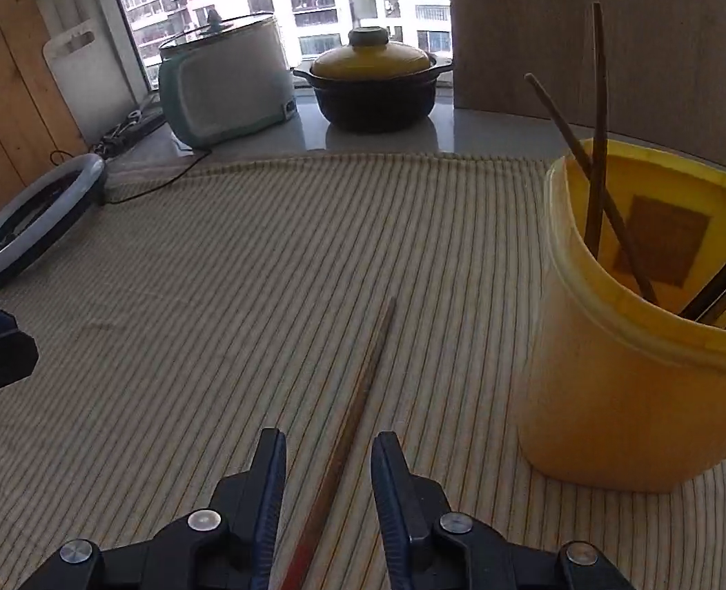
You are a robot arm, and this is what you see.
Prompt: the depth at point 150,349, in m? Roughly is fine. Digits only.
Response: 0.28

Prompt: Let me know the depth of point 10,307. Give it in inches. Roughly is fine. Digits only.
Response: 13

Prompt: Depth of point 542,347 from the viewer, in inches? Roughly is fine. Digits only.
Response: 7

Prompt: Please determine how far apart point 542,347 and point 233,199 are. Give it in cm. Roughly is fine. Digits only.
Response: 34

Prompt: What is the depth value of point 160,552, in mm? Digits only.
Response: 60

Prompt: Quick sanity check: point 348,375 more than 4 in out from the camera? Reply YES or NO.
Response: YES

